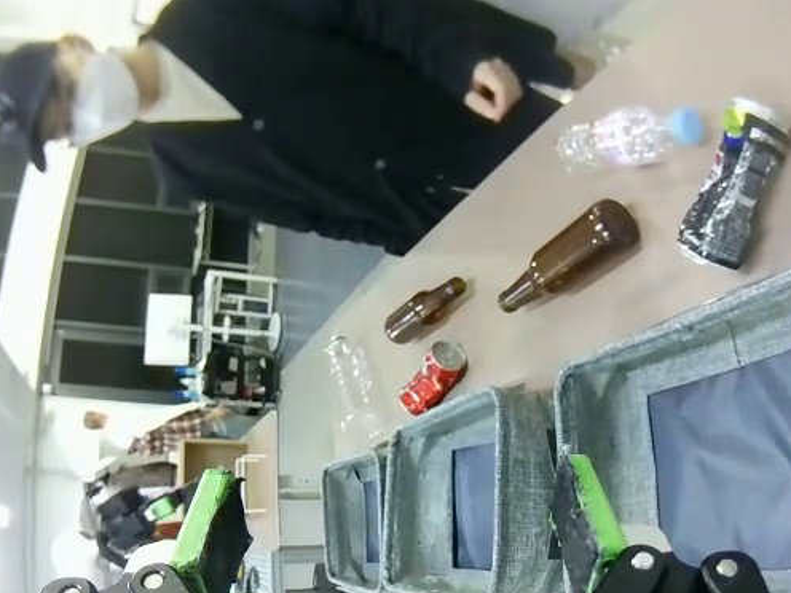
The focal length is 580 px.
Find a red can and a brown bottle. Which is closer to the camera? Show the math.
Red can: pixel (445, 362), depth ≈ 78.5 cm
Brown bottle: pixel (605, 233), depth ≈ 49.7 cm
Compare the depths: 49.7 < 78.5
Closer: brown bottle
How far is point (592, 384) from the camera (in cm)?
49.0
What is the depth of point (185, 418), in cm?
439.4
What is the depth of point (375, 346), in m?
1.083
